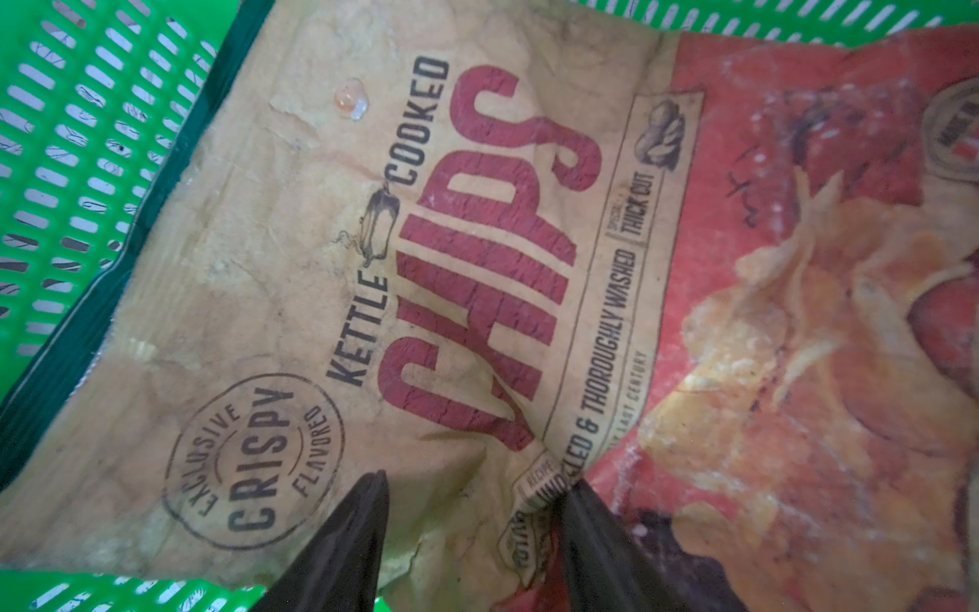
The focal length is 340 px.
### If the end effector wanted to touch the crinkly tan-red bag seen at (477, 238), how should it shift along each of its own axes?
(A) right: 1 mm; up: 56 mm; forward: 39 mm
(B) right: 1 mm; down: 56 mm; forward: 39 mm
A

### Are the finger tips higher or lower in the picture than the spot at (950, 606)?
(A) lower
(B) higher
B

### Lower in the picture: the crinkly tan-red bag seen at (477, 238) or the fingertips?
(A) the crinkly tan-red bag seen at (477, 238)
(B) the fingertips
B

